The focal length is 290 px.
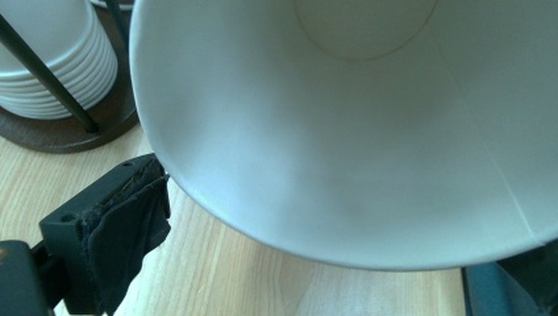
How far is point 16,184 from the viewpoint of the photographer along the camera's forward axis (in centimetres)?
17.3

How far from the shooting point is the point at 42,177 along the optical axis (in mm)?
178

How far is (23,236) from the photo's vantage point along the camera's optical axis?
0.165m

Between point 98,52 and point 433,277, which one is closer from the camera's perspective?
point 98,52

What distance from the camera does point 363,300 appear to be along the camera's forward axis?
0.626 feet

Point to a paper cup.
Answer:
[367,132]

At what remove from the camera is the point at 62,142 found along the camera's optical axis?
0.578 ft

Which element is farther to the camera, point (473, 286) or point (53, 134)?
point (473, 286)

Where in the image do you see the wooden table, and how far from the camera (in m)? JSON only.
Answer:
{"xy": [217, 282], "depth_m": 0.177}

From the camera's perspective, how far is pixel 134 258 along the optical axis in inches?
2.90

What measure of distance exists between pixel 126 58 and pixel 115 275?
0.587 feet

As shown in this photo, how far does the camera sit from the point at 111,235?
0.064 meters

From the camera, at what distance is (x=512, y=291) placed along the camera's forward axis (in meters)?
0.182

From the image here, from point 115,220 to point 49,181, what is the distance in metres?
0.155

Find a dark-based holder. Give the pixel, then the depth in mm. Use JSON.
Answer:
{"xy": [73, 132], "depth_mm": 179}

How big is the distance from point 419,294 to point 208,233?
5.99 inches

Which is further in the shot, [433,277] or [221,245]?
[433,277]

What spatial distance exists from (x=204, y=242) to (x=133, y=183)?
121 millimetres

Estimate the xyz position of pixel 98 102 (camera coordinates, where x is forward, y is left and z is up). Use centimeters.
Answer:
(18.7, 11.9, 3.7)

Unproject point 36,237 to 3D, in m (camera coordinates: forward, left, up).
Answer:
(0.166, 0.142, -0.047)
